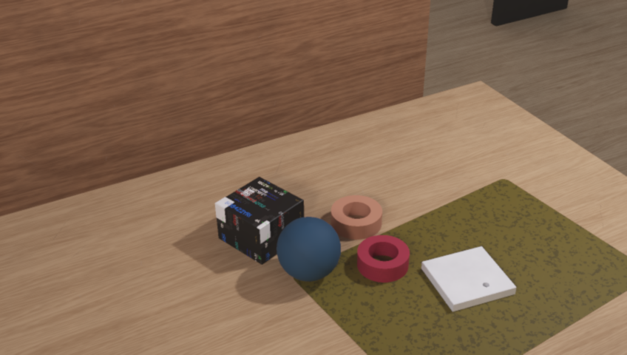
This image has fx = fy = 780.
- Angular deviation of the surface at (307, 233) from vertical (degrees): 68
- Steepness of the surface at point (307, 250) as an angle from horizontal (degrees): 52
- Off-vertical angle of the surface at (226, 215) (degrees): 0
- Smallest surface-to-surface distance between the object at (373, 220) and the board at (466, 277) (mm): 74
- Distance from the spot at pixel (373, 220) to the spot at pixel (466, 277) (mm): 125
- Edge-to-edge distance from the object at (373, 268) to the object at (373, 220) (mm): 21
